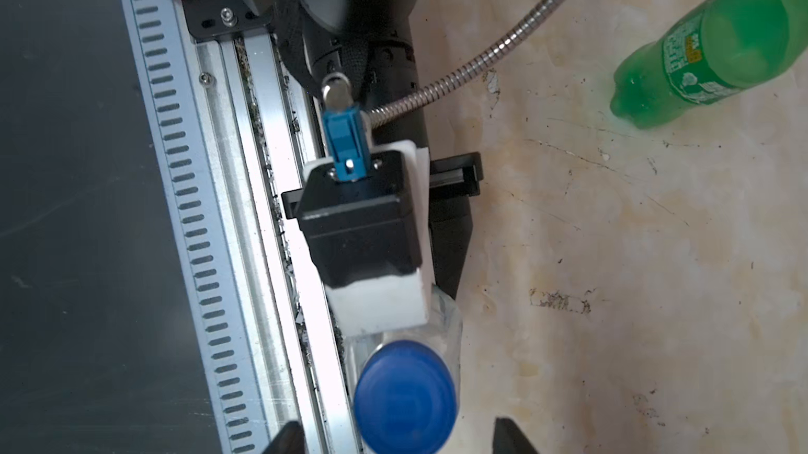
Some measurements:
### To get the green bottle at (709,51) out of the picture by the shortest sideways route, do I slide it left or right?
right

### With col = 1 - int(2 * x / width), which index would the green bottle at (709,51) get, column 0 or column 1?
column 0

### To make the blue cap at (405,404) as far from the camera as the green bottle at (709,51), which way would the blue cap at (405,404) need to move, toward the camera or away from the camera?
away from the camera

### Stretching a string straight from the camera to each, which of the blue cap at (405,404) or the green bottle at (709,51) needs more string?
the green bottle

